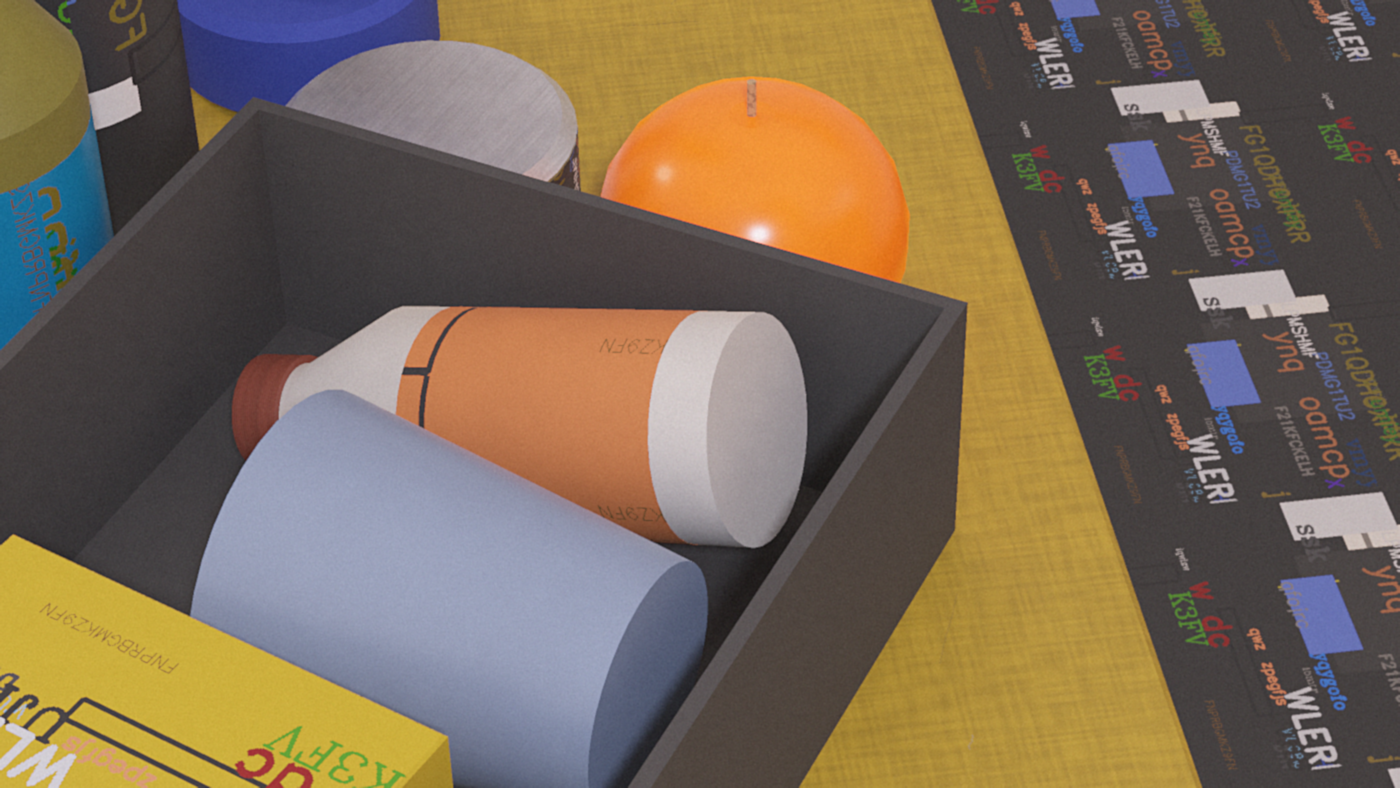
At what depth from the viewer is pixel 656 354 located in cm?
72.5

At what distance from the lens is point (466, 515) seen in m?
0.679

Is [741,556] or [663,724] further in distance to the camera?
[741,556]

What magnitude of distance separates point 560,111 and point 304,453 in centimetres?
21.0

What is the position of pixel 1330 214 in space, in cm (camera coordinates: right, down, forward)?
(49.0, -14.0, 241.6)

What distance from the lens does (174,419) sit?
0.809 meters

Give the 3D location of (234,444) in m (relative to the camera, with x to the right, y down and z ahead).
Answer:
(-0.122, 0.013, 0.814)

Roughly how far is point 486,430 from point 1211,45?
193.6cm

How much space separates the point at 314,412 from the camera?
69.8 centimetres

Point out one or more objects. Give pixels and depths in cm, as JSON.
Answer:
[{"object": "bottle", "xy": [583, 406], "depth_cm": 72.7}]

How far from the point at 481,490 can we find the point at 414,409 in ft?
0.217

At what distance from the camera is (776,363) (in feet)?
2.445

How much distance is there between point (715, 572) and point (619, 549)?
0.099 m

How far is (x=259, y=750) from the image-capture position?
0.636 metres

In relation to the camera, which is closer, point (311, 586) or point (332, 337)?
point (311, 586)

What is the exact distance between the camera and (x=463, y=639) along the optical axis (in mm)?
667

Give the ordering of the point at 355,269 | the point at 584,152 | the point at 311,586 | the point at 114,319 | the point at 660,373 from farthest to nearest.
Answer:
the point at 584,152, the point at 355,269, the point at 114,319, the point at 660,373, the point at 311,586

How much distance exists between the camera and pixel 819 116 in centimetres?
80.0
